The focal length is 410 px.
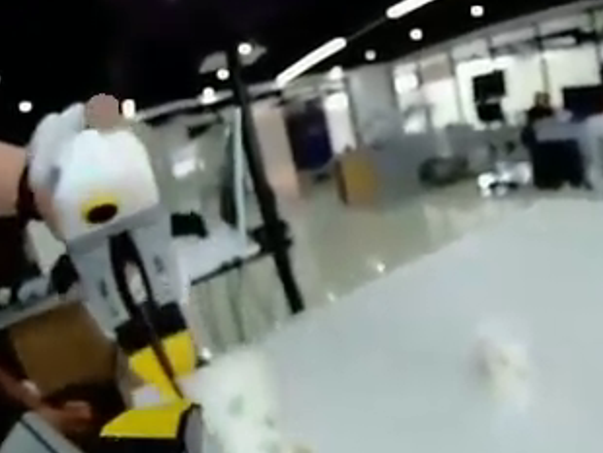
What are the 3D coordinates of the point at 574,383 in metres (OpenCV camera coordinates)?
(0.284, 0.177, 0.351)

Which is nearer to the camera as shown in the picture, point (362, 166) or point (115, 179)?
point (115, 179)

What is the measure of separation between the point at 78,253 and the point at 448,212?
4.562 metres

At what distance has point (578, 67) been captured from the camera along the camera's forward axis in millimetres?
4291

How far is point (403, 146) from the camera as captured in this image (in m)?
5.395

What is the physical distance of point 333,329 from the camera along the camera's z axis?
0.685m

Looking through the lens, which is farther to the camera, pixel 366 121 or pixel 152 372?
pixel 366 121

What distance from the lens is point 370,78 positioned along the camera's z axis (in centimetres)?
538.1

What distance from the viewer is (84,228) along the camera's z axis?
0.252 meters

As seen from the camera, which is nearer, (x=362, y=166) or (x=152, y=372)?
(x=152, y=372)

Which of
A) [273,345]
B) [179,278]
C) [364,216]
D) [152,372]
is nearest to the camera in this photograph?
[152,372]

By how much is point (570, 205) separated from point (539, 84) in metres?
4.784

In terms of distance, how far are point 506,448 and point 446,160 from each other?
17.793 feet

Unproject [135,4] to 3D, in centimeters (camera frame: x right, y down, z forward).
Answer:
(-41.5, -48.0, 78.8)

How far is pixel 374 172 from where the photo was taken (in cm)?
548.7

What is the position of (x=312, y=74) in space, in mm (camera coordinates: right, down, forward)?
(63, -2123, 5588)

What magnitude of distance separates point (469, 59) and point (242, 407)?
5758mm

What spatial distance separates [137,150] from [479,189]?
542.4 cm

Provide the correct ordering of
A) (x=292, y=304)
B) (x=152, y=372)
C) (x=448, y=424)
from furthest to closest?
(x=292, y=304), (x=448, y=424), (x=152, y=372)

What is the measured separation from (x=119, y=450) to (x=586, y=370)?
46.5 centimetres

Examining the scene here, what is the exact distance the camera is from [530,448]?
0.975 ft

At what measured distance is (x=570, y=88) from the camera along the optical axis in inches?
168.97

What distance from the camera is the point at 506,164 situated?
486.5 centimetres
